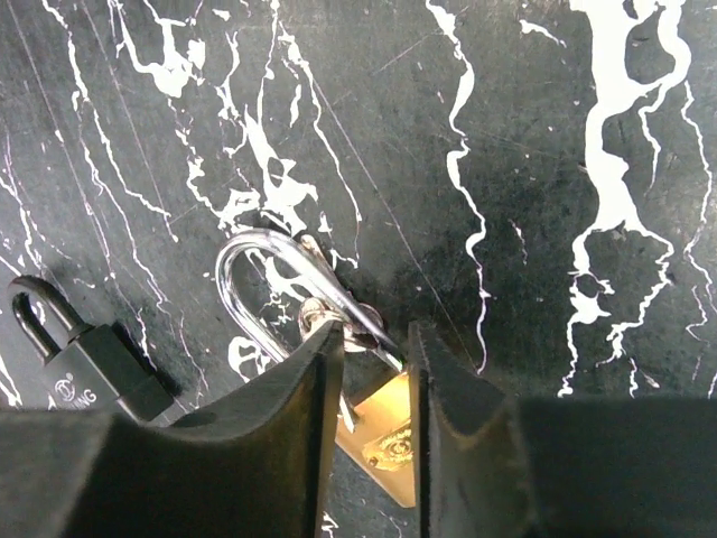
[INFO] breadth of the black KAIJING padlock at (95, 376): 4.0 cm.
